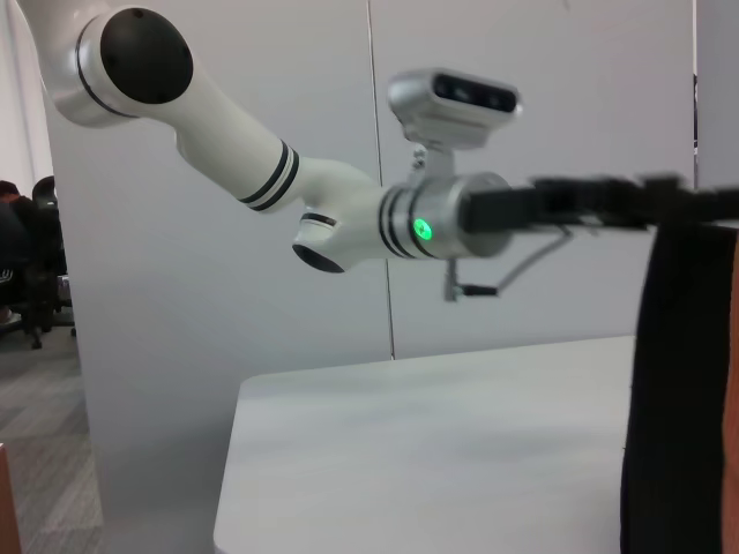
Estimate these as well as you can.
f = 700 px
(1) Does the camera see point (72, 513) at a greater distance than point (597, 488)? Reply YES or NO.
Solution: YES
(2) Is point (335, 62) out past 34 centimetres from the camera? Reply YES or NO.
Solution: YES
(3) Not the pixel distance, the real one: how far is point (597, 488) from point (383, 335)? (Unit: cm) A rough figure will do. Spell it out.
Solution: forty-four centimetres
